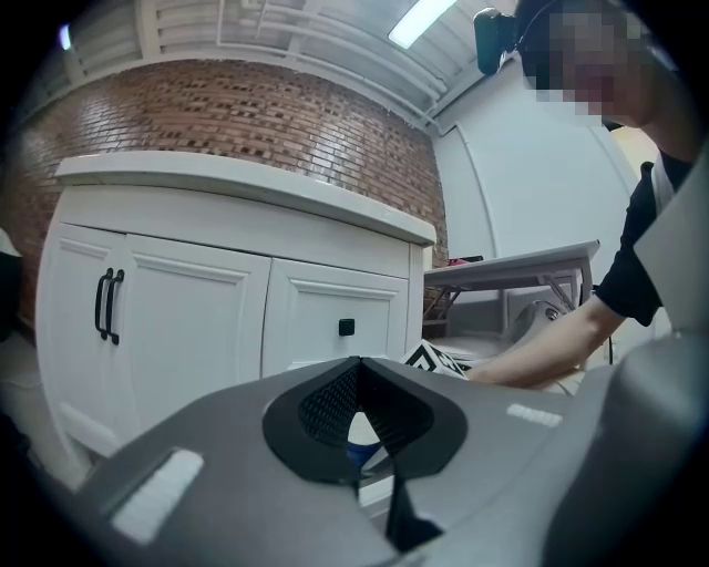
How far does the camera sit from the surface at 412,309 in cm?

38.8cm.

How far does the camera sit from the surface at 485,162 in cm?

107.3cm.

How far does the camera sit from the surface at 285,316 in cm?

26.4cm.

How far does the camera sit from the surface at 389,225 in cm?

34.2cm.

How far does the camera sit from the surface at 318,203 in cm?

27.7cm.

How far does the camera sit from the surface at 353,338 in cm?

31.7cm.

